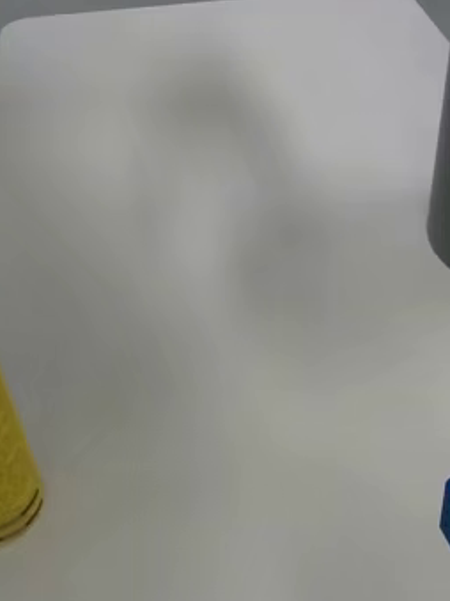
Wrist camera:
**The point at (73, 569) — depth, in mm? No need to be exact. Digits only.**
430

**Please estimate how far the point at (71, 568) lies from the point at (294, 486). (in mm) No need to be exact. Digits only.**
156

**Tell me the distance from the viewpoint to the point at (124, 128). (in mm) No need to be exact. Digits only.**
789

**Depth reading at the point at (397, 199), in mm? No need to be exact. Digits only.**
694

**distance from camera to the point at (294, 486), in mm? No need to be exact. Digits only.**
476

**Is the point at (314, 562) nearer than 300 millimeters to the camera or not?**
No.

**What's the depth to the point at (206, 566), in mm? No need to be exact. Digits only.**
436

